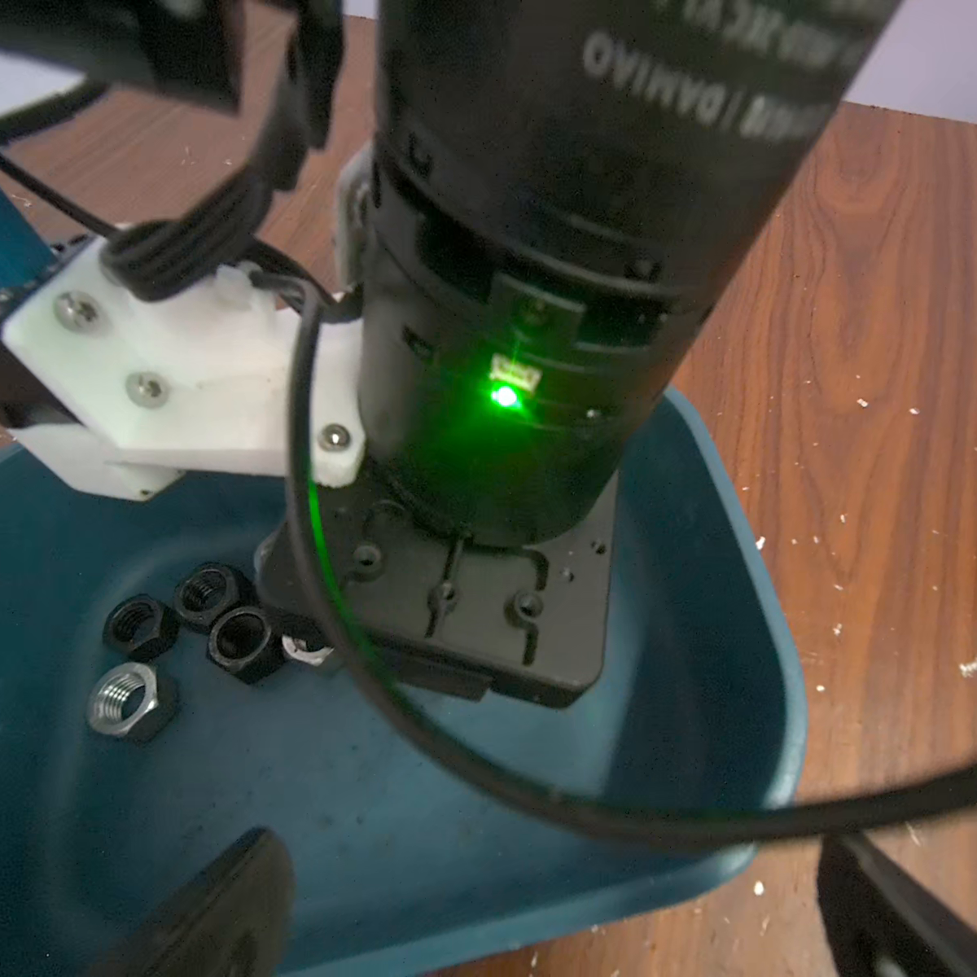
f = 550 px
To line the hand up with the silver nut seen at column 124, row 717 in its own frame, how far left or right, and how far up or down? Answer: Shift 15.1 cm to the left and 5.6 cm down.
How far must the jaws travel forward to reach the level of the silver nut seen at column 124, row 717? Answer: Roughly 8.5 cm.
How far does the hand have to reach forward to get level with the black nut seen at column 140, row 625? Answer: It's 11.1 cm.
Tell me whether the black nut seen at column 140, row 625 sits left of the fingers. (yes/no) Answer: Yes
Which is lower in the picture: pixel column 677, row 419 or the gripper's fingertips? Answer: The gripper's fingertips are lower in the picture.
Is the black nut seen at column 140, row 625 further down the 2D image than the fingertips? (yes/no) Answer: No.
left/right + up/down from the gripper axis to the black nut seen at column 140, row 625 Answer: Aligning the claw with the black nut seen at column 140, row 625 in the gripper's own frame takes 15.6 cm to the left and 3.7 cm down.
